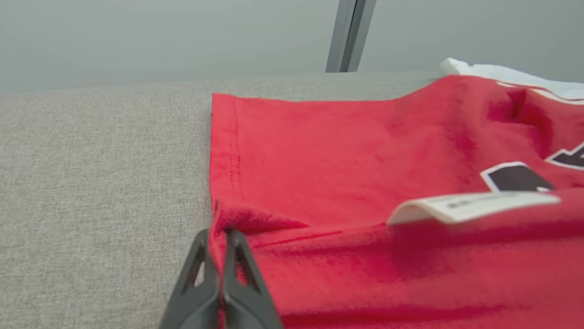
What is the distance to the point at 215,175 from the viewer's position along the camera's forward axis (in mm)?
195

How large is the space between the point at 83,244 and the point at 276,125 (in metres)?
0.148

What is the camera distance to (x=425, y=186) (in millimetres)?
204

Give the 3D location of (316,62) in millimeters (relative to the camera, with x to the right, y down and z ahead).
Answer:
(40, -179, 670)

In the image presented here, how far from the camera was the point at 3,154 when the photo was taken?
19.8 centimetres

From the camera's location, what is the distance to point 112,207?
167 mm

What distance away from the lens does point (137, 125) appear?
0.241 metres

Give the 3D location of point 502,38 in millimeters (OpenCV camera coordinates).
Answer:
(390, -231, 756)

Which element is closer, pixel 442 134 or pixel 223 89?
pixel 442 134

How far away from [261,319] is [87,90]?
1.008ft

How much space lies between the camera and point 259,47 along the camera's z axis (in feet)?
2.028

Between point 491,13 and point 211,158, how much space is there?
0.699m

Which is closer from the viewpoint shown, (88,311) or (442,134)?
(88,311)

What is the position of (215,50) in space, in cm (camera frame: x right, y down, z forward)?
(-12.7, -18.9, 59.6)

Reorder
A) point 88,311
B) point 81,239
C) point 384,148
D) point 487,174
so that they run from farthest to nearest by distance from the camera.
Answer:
1. point 384,148
2. point 487,174
3. point 81,239
4. point 88,311

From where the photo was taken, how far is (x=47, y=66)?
0.518 m

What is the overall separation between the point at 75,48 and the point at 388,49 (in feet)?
1.779

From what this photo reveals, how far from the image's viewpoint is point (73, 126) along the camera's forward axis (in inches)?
9.26

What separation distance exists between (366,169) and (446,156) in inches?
1.84

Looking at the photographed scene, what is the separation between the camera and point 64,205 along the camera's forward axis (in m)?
0.164

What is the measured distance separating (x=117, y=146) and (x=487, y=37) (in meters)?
0.740

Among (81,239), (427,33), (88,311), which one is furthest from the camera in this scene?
(427,33)

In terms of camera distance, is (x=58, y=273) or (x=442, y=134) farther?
(x=442, y=134)
